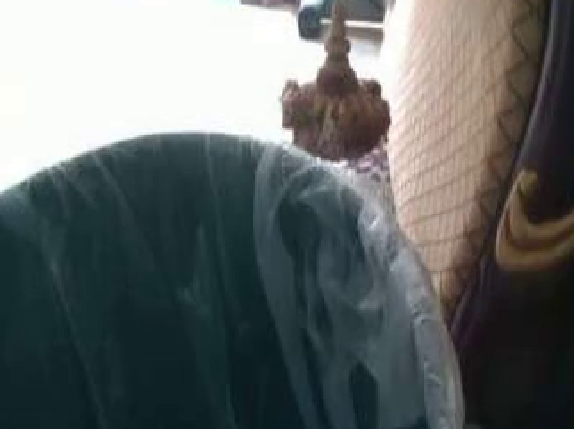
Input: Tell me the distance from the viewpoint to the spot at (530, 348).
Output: From where the picture was taken, the spot at (530, 348) is about 555mm away.
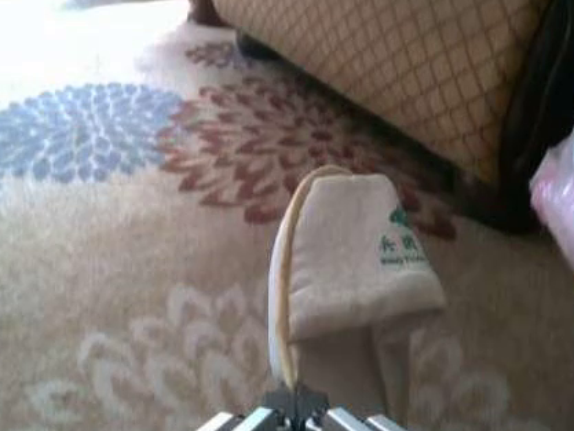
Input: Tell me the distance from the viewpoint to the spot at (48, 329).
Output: From where the picture was taken, the spot at (48, 329) is about 400mm away.
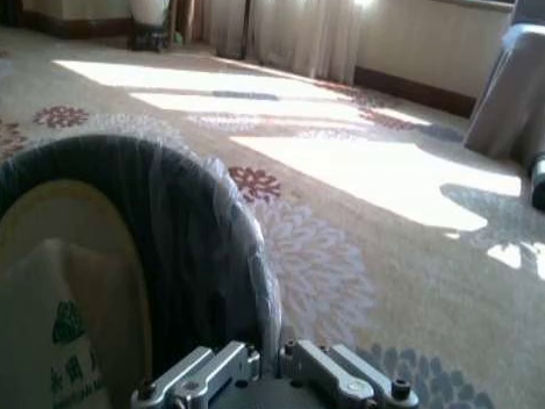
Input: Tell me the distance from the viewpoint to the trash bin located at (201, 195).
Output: From where the picture was taken, the trash bin located at (201, 195) is about 211mm away.
